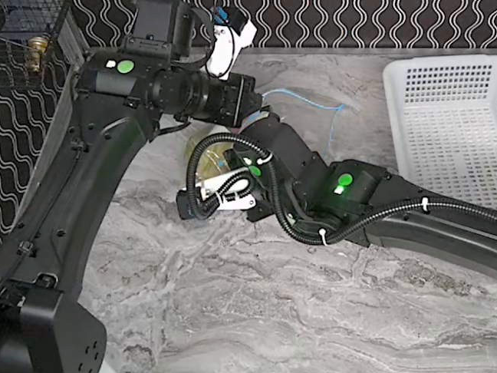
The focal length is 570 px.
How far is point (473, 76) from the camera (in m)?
1.095
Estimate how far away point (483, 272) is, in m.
0.520
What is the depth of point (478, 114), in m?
1.113
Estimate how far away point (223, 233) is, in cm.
96.9
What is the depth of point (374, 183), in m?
0.594
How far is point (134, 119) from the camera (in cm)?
52.8
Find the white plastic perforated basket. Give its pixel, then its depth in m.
(470, 130), 1.096 m
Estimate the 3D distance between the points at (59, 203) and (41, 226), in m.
0.022
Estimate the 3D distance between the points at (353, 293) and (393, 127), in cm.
27.7
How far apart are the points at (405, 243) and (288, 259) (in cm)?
42.5
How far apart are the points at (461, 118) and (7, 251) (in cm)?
85.0
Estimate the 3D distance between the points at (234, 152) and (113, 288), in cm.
44.3
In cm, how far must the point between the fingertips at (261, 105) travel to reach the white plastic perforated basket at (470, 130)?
47.9
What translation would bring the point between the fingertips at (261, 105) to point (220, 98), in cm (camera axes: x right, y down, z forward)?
-3.8, -0.7, -10.3
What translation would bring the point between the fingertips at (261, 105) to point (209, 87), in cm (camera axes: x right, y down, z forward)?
-4.9, -2.0, -11.7
